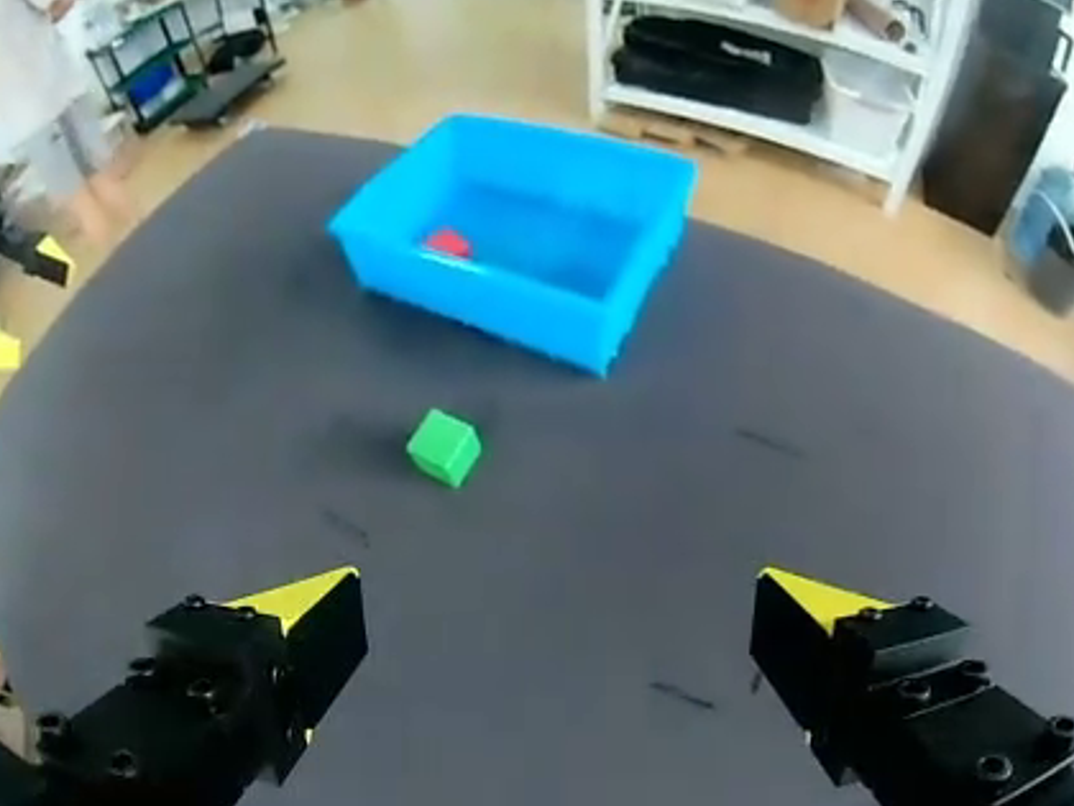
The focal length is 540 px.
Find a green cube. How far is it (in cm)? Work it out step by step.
Location: (443, 446)
Opposite edges: (414, 433), (473, 462)
Apparent size = √((473 - 414)² + (462 - 433)²) = 66 px
Actual size ≈ 3.9 cm
Depth = focal length × actual size / apparent size = 540 × 3.9 / 66 = 31.9 cm
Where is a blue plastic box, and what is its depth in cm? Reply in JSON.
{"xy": [568, 218], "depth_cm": 44.2}
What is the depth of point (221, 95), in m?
2.02
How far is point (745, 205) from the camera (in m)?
1.52
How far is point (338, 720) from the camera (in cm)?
24.3
